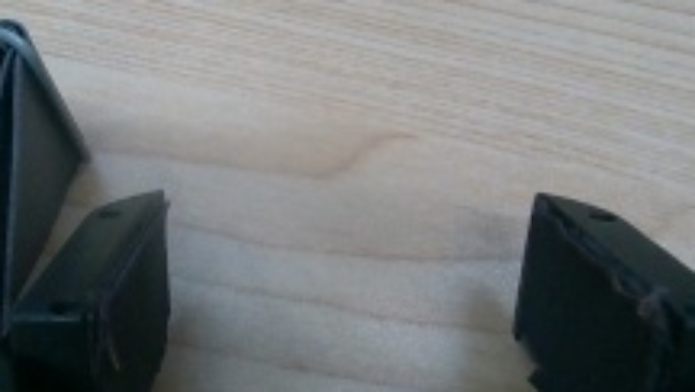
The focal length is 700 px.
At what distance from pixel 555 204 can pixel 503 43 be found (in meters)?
0.063

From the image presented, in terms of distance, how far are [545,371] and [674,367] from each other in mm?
35

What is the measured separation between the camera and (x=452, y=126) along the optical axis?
0.437 feet

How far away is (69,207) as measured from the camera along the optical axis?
117 millimetres

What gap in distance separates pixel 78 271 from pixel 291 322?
0.150ft

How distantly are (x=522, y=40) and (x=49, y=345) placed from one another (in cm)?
11.4

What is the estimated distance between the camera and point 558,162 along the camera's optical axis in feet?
0.430

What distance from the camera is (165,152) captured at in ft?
0.409

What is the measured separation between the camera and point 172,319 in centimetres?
10.8

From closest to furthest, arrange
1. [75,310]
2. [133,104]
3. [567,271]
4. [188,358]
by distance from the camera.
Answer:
1. [75,310]
2. [567,271]
3. [188,358]
4. [133,104]

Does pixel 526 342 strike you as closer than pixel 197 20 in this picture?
Yes

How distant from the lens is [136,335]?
3.05 inches

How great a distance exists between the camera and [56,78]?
131 mm

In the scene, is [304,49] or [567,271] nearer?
[567,271]

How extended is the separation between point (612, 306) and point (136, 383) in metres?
0.052

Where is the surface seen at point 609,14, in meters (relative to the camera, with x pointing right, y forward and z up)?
(0.054, 0.152, 0.038)

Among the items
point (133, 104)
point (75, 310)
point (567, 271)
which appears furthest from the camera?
point (133, 104)

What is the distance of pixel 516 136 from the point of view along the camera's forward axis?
133mm

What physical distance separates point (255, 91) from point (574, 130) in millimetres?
60

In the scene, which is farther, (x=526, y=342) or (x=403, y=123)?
(x=403, y=123)

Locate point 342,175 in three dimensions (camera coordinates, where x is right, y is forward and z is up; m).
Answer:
(-0.001, 0.126, 0.004)

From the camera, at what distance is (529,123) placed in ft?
0.444

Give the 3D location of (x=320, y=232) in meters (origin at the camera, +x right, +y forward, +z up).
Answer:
(-0.005, 0.119, -0.006)
